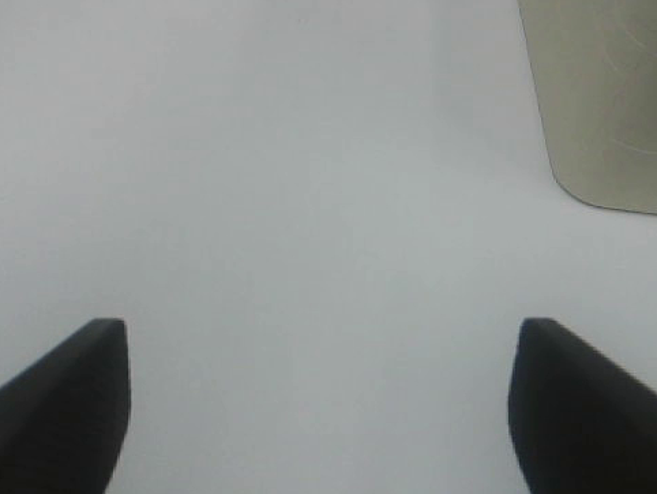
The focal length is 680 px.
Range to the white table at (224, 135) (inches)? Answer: Around 16.6 inches.
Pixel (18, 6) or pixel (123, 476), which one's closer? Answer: Pixel (123, 476) is closer to the camera.
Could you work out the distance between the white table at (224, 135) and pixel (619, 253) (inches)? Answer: About 9.6 inches.
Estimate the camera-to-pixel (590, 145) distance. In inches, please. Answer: 15.0 inches.
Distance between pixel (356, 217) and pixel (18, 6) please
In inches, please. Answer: approx 11.8 inches
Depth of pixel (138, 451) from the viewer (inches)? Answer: Its depth is about 11.9 inches.
